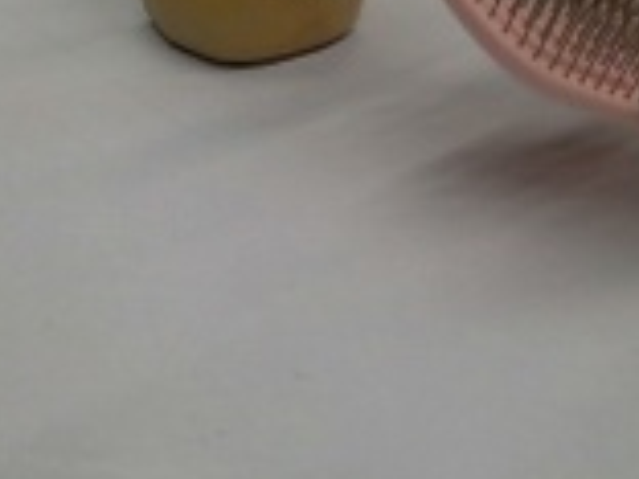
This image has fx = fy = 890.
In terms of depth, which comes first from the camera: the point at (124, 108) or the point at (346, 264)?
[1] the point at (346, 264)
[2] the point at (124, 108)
[1] the point at (346, 264)
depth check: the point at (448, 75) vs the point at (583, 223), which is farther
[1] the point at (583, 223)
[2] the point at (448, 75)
[2] the point at (448, 75)
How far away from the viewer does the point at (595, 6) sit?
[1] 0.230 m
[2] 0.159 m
[1] 0.230 m
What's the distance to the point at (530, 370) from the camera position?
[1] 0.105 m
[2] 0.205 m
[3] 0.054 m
[2] 0.205 m
